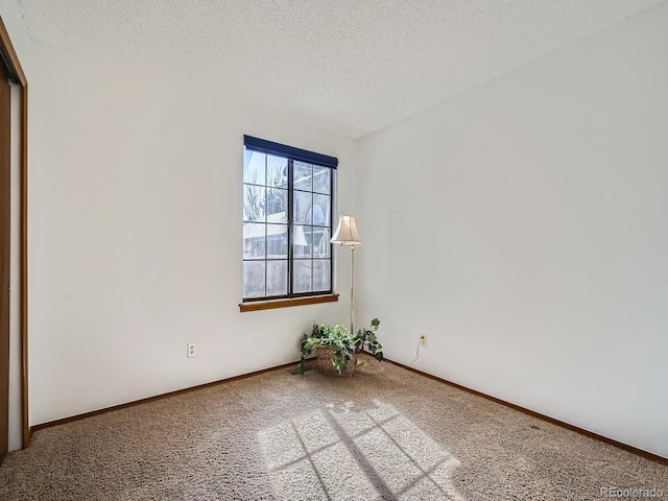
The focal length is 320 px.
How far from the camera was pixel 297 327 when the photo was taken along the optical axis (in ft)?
10.7

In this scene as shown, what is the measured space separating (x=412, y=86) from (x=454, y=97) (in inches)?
17.0

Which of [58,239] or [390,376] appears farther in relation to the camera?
[390,376]

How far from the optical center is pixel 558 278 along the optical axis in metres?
2.15

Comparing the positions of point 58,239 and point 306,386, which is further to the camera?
point 306,386

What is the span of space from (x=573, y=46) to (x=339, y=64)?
1.54 m

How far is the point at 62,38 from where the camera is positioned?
2.03 metres

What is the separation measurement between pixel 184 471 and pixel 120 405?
1.01m

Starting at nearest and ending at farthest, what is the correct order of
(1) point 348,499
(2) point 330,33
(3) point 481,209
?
(1) point 348,499
(2) point 330,33
(3) point 481,209

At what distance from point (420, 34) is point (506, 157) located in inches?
42.8

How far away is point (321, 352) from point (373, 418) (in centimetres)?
91

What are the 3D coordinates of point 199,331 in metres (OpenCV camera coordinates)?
(-1.13, 0.68, 2.67)

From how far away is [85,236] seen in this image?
2.20 meters

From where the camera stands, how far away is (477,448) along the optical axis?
1872 mm

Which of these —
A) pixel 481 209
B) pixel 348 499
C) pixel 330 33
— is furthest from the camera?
pixel 481 209

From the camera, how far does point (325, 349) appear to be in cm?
300

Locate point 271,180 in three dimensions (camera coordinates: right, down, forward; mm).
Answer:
(-619, -703, 3168)

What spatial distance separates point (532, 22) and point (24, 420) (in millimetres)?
3792

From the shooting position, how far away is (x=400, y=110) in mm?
3051

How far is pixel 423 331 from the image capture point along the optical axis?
119 inches

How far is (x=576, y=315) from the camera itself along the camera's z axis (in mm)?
2072

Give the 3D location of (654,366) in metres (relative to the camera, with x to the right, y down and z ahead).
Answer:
(1.80, 0.65, 1.79)

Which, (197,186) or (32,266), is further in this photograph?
(197,186)
